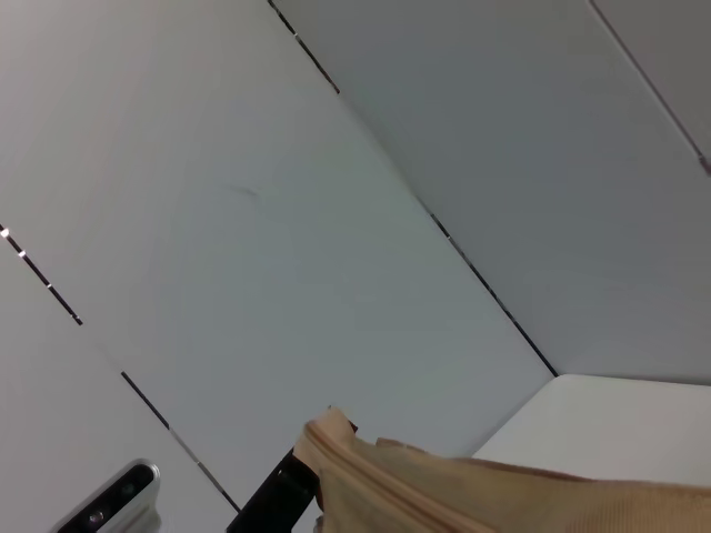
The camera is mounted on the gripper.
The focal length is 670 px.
[request] Given the point at x=674, y=117 and the point at x=651, y=382, return the one farther from the camera.
[reply] That's the point at x=651, y=382.
[request] Any idea how far the point at x=606, y=449 is from the point at x=673, y=163?
[reply] Around 29.1 centimeters, point to point.
[request] So how far away from us is the point at x=352, y=394 in this picture?
[reply] I'd estimate 81.5 centimeters.
[request] Of the point at x=606, y=449 and the point at x=106, y=219, which has the smaller depth?
[reply] The point at x=606, y=449 is in front.
[request] Can you tell how far the point at x=673, y=163 is from the camera?
[reply] Estimated at 51.1 centimeters.
[request] What is the distance between the camera and the point at x=372, y=281?
[reply] 83.4 centimeters or so.
